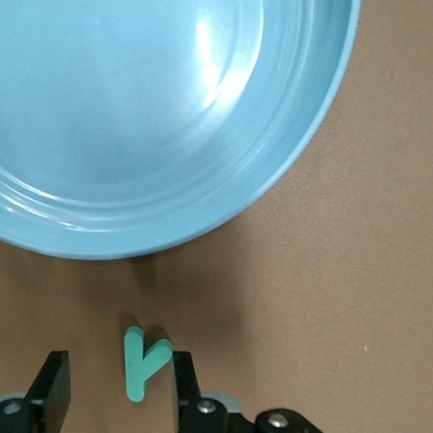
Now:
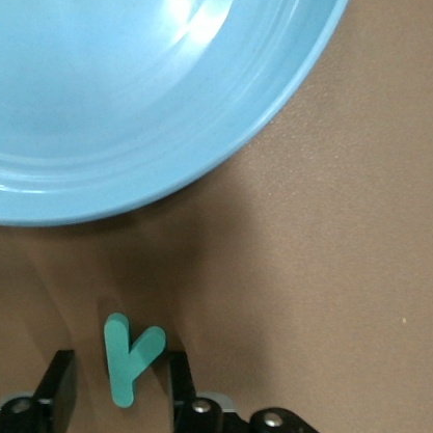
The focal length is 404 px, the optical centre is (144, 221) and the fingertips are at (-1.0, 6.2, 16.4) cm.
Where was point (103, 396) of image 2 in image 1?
[119, 392]
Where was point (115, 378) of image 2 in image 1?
[130, 378]
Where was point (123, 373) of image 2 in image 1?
[137, 375]
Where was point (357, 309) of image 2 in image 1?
[328, 337]
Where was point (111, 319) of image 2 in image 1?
[130, 331]
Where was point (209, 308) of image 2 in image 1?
[209, 329]
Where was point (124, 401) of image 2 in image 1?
[136, 397]
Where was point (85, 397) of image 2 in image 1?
[102, 393]
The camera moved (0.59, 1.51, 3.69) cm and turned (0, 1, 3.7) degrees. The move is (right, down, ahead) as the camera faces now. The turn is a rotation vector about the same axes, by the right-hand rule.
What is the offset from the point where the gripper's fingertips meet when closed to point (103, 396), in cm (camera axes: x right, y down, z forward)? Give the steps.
In image 1: (119, 392)
Lens distortion: small
With the camera's turn undone = (119, 392) rotated by (0, -1, -3.7) degrees = (123, 394)
Shift in x = 123 - 103 = 20 px
Pixels from centre = 123 - 144 = -21 px
Depth = (focal length × move right - pixels from centre × move ahead) / shift = (404 × 0.59 - (-21) × 3.69) / 20 = (238.36 - (-77.49)) / 20 = 315.85 / 20 = 15.8 cm
Right of the camera = (x - centre x) × depth / focal length = (103 - 144) × 15.8 / 404 = -1.6 cm
Down from the camera = (y - centre y) × depth / focal length = (396 - 221) × 15.8 / 404 = 6.8 cm
Offset = (right, down, depth) - fingertips = (-1.6, 6.8, 15.8) - (-1.0, 6.2, 16.4) = (-0.6, 0.6, -0.6) cm
Between the fingers? yes
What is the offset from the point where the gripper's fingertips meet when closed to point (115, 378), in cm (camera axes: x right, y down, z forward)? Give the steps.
In image 1: (130, 378)
Lens distortion: small
With the camera's turn undone = (130, 378) rotated by (0, -1, -3.7) degrees = (133, 379)
Shift in x = 133 - 115 = 18 px
Pixels from centre = 133 - 144 = -11 px
Depth = (focal length × move right - pixels from centre × move ahead) / shift = (404 × 0.59 - (-11) × 3.69) / 18 = (238.36 - (-40.59)) / 18 = 278.95 / 18 = 15.5 cm
Right of the camera = (x - centre x) × depth / focal length = (115 - 144) × 15.5 / 404 = -1.1 cm
Down from the camera = (y - centre y) × depth / focal length = (378 - 221) × 15.5 / 404 = 6.0 cm
Offset = (right, down, depth) - fingertips = (-1.1, 6.0, 15.5) - (-1.0, 6.2, 16.4) = (-0.1, -0.2, -0.9) cm
Between the fingers? yes
